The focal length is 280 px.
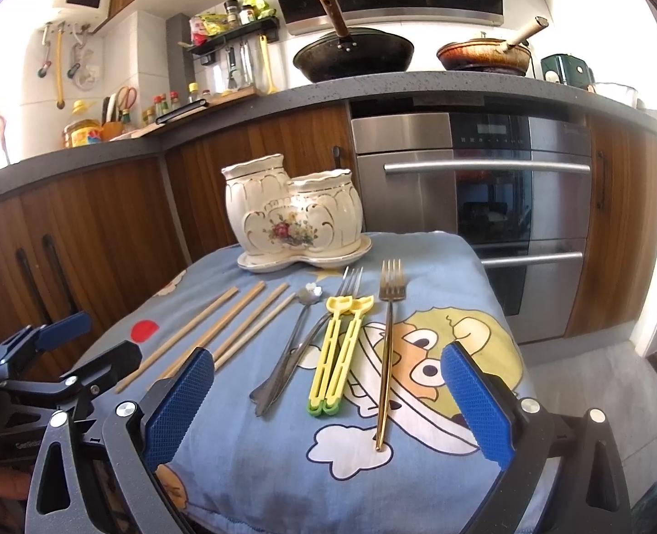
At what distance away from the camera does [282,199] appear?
1.085 ft

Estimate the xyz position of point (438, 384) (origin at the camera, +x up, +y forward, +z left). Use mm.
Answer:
(-77, 163, -72)

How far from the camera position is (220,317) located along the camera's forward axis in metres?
0.285

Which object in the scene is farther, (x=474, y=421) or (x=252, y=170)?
(x=252, y=170)

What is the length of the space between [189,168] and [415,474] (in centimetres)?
71.7

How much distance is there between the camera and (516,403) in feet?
0.208

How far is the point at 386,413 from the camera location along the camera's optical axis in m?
0.150

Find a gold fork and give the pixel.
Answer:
(389, 347)

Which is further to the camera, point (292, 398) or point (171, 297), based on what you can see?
point (171, 297)

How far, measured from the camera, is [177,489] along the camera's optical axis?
105 mm

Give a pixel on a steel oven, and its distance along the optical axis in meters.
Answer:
(487, 206), 0.531 meters

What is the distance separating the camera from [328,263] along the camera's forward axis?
0.336 meters

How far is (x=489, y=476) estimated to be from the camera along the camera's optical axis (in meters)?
0.094

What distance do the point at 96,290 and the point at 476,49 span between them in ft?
3.598

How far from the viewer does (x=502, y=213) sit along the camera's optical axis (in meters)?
0.530

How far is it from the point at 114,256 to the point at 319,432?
553mm

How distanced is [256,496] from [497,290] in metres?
0.668

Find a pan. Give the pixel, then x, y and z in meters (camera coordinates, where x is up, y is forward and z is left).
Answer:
(482, 55), at (0.597, 0.532, -0.435)

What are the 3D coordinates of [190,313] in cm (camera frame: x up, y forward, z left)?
(-5.5, 29.9, 16.1)

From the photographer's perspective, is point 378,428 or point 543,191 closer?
point 378,428
